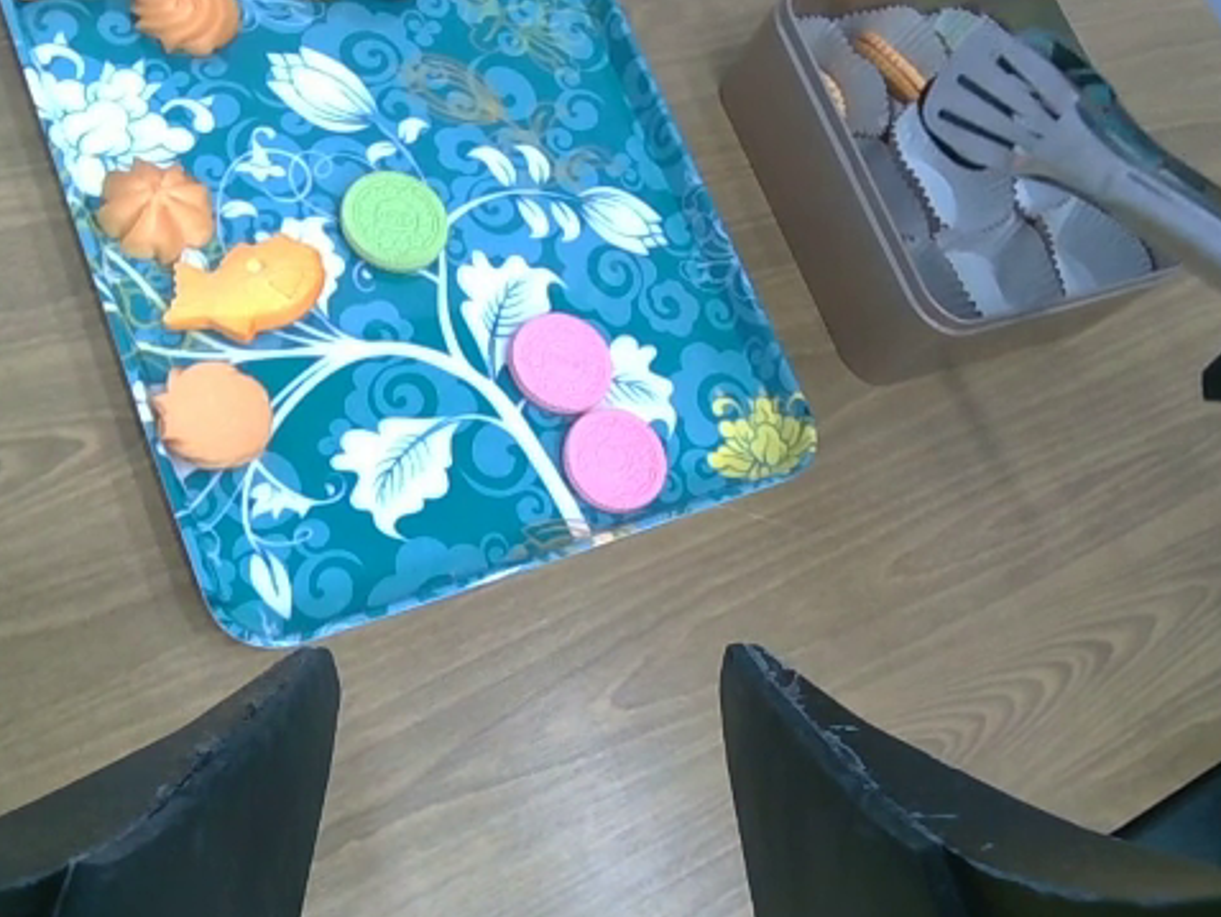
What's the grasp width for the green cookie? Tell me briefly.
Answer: Just about 0.044m.
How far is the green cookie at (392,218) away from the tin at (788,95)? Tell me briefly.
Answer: 0.195m or so.
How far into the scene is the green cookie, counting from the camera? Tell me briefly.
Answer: The camera is 0.402m from the green cookie.
